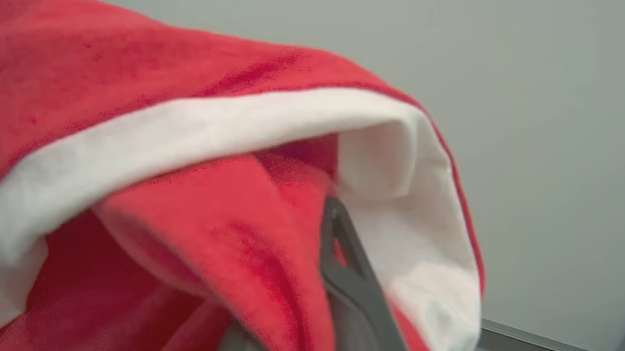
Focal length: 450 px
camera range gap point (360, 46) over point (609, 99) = 9.1 centimetres
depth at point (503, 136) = 64.9 centimetres
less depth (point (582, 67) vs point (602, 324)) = Point (582, 67)
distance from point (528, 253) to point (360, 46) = 40.8 centimetres
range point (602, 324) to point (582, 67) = 40.2 centimetres
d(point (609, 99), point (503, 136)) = 13.4 centimetres
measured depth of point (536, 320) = 72.8 centimetres
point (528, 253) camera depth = 69.3 centimetres
